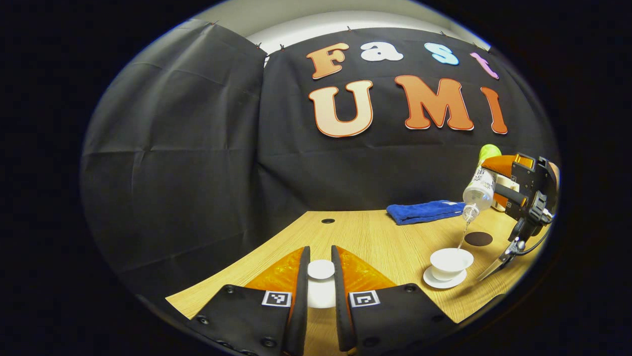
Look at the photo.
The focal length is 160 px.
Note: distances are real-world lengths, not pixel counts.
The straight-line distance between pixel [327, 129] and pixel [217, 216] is 66 centimetres.
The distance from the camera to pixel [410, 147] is 61 centimetres.
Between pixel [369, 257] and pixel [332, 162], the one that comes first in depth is pixel [369, 257].
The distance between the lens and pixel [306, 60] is 75 centimetres.
